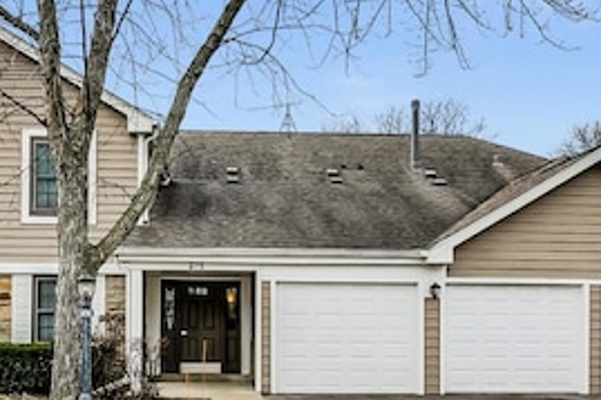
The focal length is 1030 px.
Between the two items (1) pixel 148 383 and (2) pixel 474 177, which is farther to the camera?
(2) pixel 474 177

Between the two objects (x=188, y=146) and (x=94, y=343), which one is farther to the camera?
(x=188, y=146)

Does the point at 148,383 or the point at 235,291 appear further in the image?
the point at 235,291

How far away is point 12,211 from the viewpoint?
19210 mm

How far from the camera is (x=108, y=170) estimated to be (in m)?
19.5

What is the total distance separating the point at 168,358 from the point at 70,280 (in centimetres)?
660

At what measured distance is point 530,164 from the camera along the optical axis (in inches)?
938

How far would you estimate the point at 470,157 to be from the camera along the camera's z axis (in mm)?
24112

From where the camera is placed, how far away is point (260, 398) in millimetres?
16797

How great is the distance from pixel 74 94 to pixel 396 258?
6832 mm

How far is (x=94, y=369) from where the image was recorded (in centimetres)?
1779

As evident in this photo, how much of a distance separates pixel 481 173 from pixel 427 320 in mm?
5997

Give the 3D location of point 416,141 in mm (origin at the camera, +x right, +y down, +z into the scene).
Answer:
(2659, -1330, 23338)

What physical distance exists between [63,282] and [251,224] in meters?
5.19

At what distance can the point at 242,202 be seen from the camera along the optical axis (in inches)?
792

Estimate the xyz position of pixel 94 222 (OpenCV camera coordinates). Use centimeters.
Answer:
(-383, 41, 1929)

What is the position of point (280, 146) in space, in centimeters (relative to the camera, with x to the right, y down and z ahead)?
(-46, -124, 2362)

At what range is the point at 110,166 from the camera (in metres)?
19.5

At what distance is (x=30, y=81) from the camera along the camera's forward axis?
19.5m

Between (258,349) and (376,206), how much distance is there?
4156 millimetres

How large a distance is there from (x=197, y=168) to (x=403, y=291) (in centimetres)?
588
